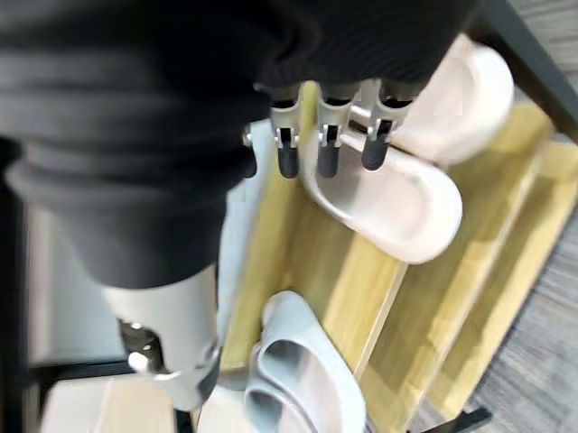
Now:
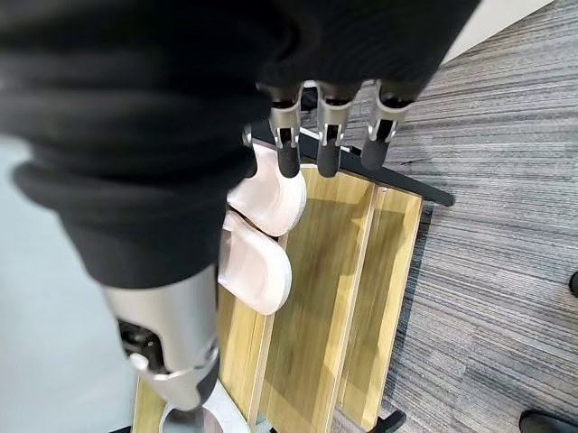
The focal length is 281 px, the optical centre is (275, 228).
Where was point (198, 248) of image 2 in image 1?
on the gripper
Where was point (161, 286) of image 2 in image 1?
on the gripper
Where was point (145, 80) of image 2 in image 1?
on the gripper
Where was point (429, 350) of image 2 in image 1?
[545, 353]
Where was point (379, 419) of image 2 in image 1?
[463, 411]
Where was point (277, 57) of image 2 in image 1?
on the gripper
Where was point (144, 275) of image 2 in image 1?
on the gripper
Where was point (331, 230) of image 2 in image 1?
[473, 184]
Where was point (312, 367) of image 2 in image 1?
[410, 338]
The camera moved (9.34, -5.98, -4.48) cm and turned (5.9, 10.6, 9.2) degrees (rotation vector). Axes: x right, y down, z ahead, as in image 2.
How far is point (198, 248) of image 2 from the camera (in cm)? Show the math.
Match in image 1: it moves with the camera, so can't triangulate
Depth ≈ 5.6 cm
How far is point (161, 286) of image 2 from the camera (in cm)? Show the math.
Match in image 1: it moves with the camera, so can't triangulate
Depth ≈ 5.4 cm
